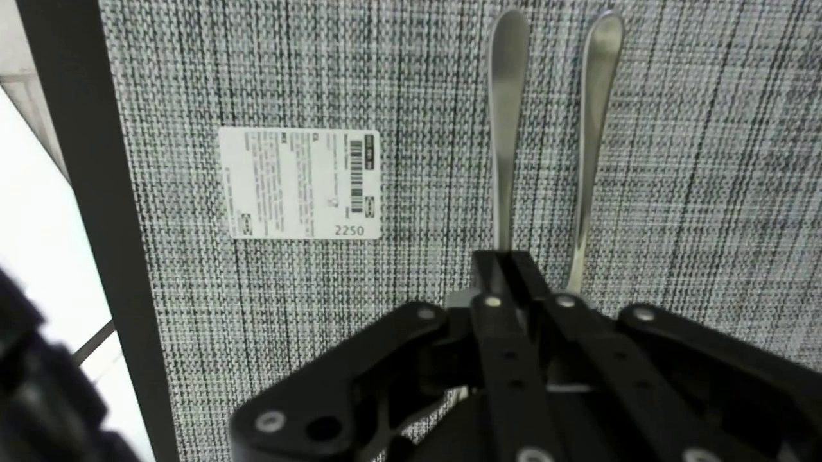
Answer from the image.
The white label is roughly 6.2 centimeters across.
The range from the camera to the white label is 18.6 centimeters.
